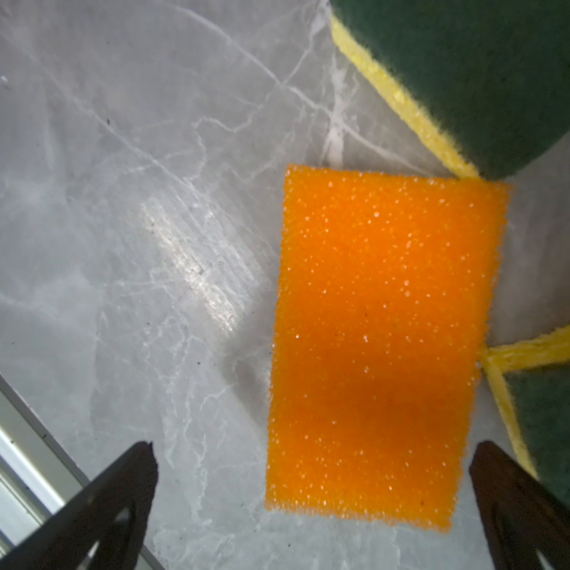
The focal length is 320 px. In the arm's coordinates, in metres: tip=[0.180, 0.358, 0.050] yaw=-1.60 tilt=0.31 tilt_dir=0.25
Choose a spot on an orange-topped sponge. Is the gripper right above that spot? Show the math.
Orange-topped sponge: pixel (390, 258)
Going straight down, the gripper lands at: (318, 426)
Gap right in the image ≈ 0.022 m
Gap up in the image ≈ 0.054 m
Image right, in the arm's axes = (cos(yaw), sin(yaw)) = (cos(-1.60), sin(-1.60)) = (-0.029, -1.000)
Image up, in the arm's axes = (-sin(yaw), cos(yaw)) = (1.000, -0.029)
Move = gap right × image right + gap up × image up = 0.022 × (-0.029, -1.000) + 0.054 × (1.000, -0.029) = (0.053, -0.024) m
New position = tip + move = (0.180, 0.358) + (0.053, -0.024) = (0.233, 0.334) m
Length of the move = √(0.053² + (-0.024)²) = 0.058 m
Lined up (within 0.02 m)? 0.058 ≥ 0.02, so no
